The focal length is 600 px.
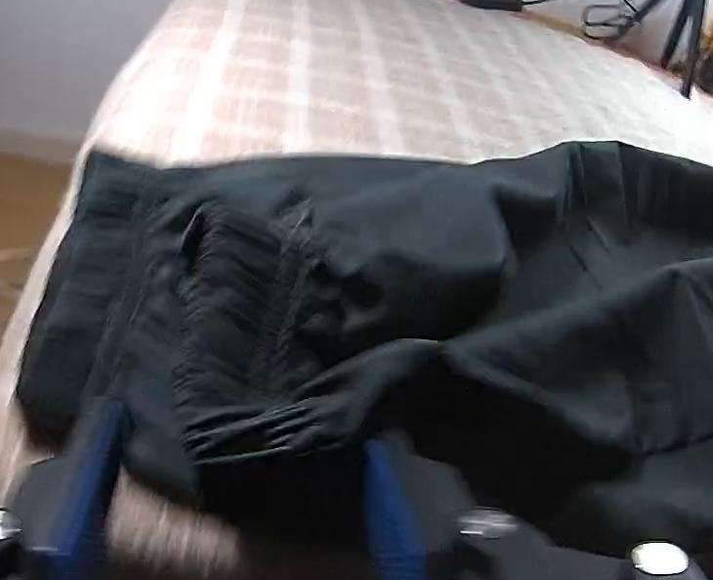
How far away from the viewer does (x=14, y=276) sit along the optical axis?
1.824 feet

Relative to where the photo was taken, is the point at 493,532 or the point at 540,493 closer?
the point at 493,532

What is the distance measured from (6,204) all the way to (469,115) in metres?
0.563

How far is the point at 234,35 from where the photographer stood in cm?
32.9

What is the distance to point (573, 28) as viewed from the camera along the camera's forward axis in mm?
588

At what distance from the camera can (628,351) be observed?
0.583 feet

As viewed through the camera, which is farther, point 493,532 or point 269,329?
point 269,329

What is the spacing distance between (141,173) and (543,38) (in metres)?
0.461

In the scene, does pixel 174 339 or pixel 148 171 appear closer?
pixel 174 339

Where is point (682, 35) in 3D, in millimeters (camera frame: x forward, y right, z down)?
(620, 421, -299)

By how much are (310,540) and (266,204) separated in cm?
10.4

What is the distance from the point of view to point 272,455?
11.6 cm

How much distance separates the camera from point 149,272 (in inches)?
6.51

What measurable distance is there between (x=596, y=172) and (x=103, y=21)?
0.577m

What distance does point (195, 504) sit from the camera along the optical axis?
0.129 metres

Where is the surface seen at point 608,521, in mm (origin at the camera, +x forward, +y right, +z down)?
(148, 72, 64)

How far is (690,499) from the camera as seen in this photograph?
0.157m
